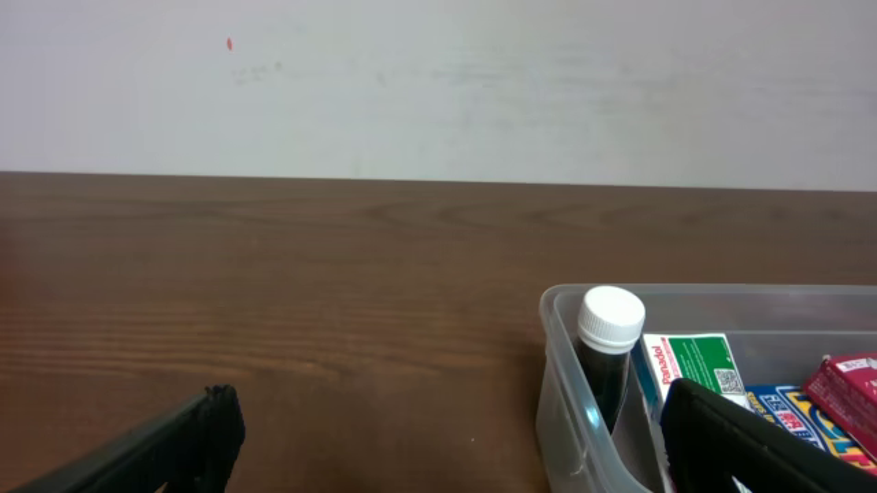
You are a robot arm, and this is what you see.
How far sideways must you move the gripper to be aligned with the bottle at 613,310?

Right 82mm.

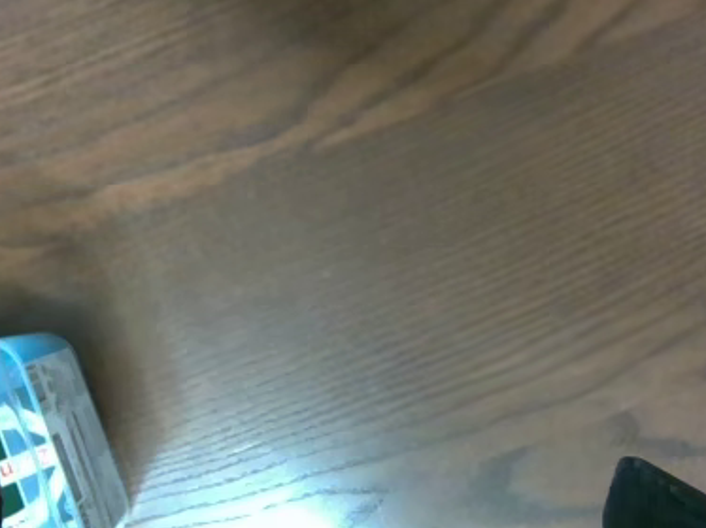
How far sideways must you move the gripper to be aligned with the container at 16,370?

Left 118mm.

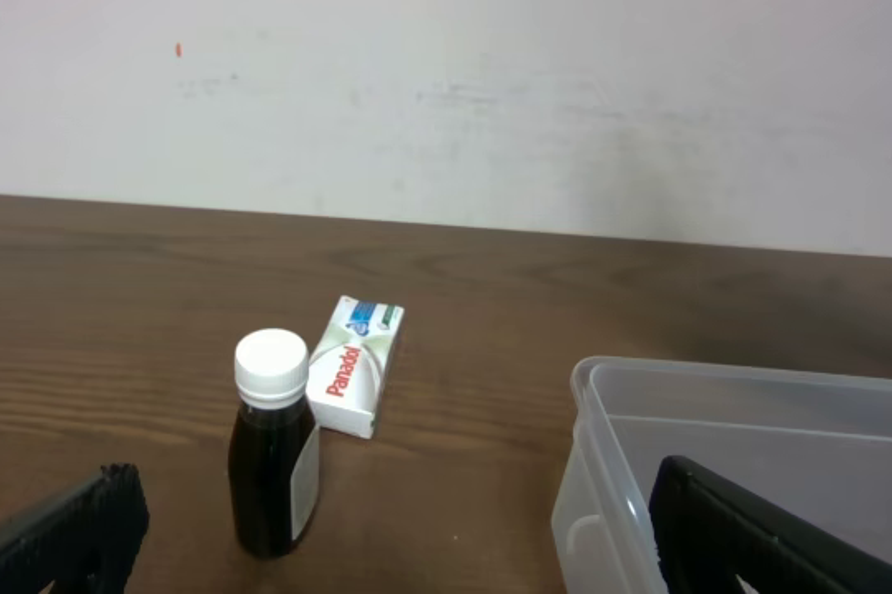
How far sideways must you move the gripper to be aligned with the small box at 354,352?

Left 21mm.

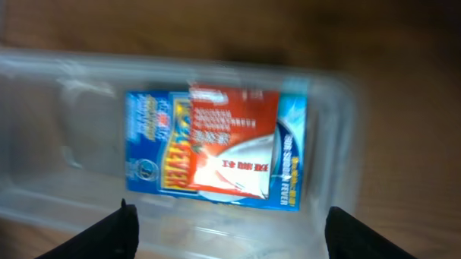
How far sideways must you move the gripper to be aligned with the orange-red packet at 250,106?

Right 14mm.

